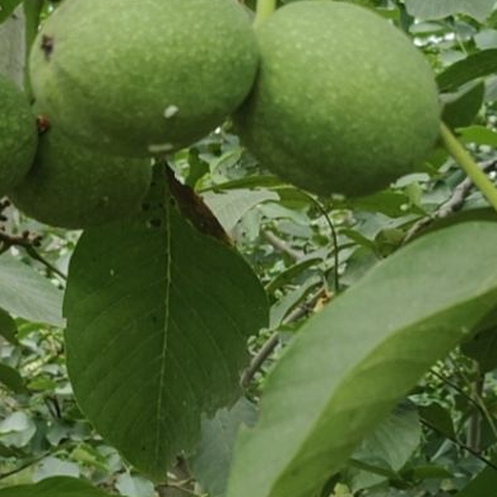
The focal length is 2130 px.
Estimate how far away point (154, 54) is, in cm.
46.3
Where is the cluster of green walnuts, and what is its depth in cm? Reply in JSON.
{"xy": [149, 103], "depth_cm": 46.9}
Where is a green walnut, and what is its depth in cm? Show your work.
Pixel: (143, 57)
Edge pixels: (32, 82), (252, 35)
Span in pixels = √((252 - 32)² + (82 - 35)²) = 225 px
Physical span ≈ 5.0 cm
Distance from the camera = focal length × physical span / span in pixels = 2130 × 5.0 / 225 = 47.3 cm
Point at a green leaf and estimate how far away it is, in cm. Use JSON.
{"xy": [345, 388], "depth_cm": 39.4}
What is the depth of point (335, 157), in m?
0.48
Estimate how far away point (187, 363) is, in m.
0.63
